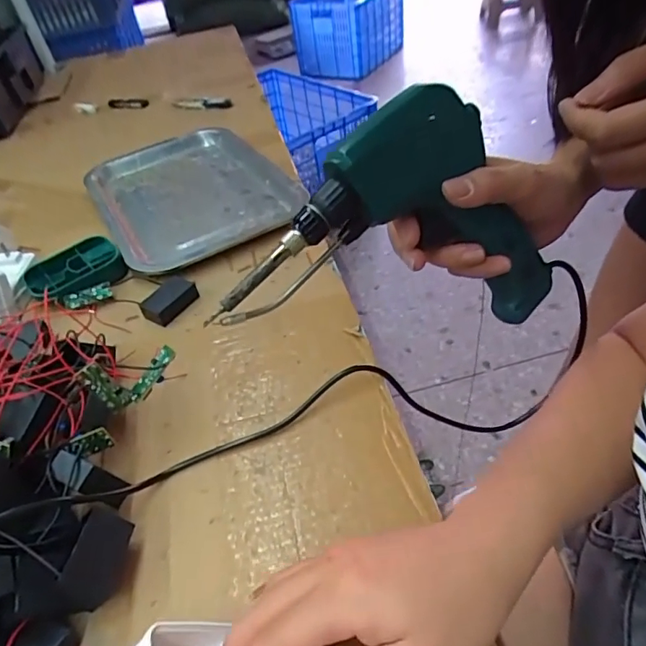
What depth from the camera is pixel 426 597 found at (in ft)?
0.70

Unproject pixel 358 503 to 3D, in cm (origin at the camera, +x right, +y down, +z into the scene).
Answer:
(2.2, 11.5, 32.0)

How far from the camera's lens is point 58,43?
153.3cm

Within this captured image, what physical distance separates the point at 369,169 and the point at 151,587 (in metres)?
0.27

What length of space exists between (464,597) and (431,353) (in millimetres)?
1309

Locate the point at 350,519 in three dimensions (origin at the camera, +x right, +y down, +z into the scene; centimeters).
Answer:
(1.7, 12.3, 31.3)

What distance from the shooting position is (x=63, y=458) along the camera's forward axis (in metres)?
0.31

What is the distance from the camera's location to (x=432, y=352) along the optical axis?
1.50 m

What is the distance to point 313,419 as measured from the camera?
0.37m

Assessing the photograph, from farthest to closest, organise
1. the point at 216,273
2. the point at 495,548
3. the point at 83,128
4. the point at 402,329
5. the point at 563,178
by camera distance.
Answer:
the point at 402,329 → the point at 83,128 → the point at 216,273 → the point at 563,178 → the point at 495,548

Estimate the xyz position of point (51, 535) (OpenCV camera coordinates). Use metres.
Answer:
(-0.158, 0.123, 0.292)

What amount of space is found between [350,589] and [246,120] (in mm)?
815

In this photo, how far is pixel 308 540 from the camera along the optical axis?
305mm

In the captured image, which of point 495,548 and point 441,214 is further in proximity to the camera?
point 441,214

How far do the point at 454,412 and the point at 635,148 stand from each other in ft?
3.65

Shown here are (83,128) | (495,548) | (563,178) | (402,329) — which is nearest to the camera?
(495,548)

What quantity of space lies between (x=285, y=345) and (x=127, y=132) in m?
0.79

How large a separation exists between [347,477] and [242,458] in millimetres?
76

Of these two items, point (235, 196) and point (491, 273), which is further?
point (235, 196)

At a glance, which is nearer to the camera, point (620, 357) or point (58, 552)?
point (58, 552)

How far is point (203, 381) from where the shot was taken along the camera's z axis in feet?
1.34

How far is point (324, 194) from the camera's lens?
26.0 cm

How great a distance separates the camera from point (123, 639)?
27.6 centimetres
